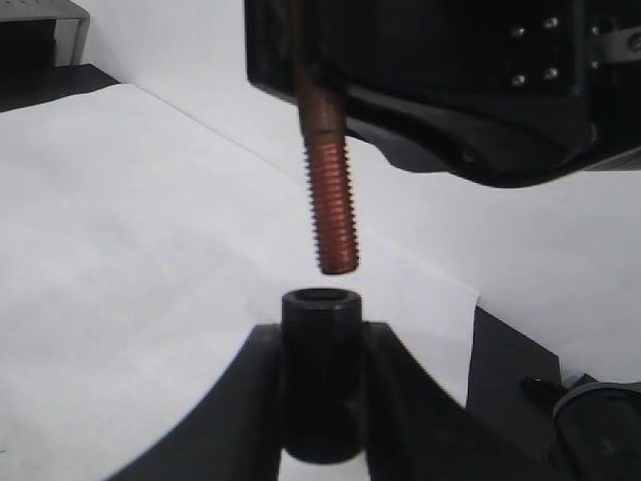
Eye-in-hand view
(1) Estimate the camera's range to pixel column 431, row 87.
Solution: I'd say 10.9 cm.
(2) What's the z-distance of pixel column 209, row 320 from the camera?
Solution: Pixel column 209, row 320 sits about 47.5 cm away.
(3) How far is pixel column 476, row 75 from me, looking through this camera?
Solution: Around 11.2 cm.
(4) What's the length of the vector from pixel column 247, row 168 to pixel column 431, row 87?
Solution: 61.5 cm
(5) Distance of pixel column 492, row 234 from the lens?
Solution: Looks like 63.7 cm.
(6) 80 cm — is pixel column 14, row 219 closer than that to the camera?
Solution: Yes
